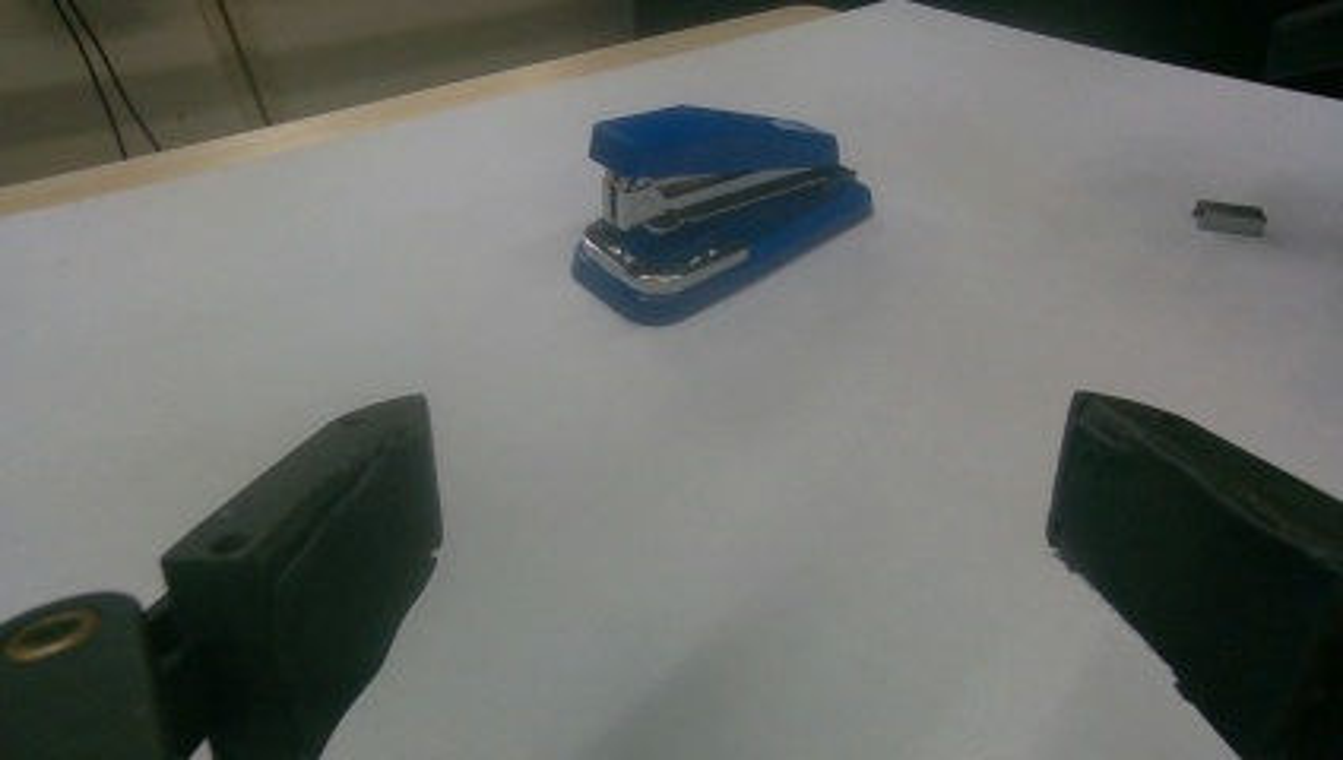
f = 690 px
What would you say the width of the stapler at (730, 191) is, in cm? Just the number.
Answer:
6.8
